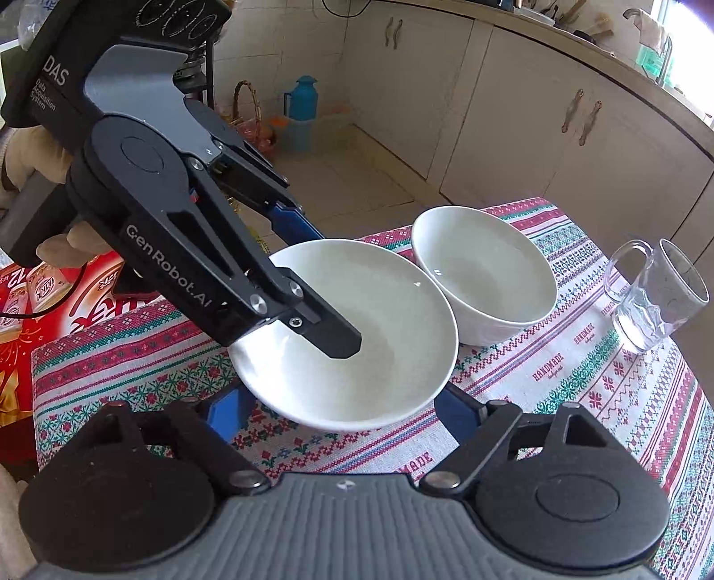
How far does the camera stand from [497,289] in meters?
0.240

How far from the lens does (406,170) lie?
128.3cm

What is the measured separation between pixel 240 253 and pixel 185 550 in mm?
92

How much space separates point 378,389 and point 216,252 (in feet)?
0.325

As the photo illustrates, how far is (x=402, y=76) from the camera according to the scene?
3.556 ft

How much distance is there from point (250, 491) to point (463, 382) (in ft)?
0.588

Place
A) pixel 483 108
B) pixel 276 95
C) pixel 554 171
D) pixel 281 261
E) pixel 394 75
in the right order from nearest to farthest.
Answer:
pixel 281 261
pixel 554 171
pixel 483 108
pixel 394 75
pixel 276 95

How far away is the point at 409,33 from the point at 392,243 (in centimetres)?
120.6

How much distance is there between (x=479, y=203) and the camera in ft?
3.397

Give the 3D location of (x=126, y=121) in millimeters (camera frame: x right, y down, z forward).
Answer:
(-79, -67, 86)

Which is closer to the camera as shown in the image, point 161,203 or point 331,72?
point 161,203

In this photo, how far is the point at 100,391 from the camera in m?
0.164

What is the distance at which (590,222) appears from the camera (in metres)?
0.699

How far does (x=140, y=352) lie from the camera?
0.612 ft

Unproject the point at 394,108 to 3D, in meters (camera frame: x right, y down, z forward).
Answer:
(0.202, -0.831, 1.203)

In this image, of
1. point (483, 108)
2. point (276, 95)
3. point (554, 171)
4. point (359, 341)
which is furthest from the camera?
point (276, 95)

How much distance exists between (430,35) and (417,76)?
0.187 meters

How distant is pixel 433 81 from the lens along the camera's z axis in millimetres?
967

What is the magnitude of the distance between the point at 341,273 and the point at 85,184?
14.2 centimetres

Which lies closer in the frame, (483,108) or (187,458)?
(187,458)

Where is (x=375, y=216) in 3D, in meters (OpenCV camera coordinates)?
(0.109, -0.340, 1.211)

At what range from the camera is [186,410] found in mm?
82
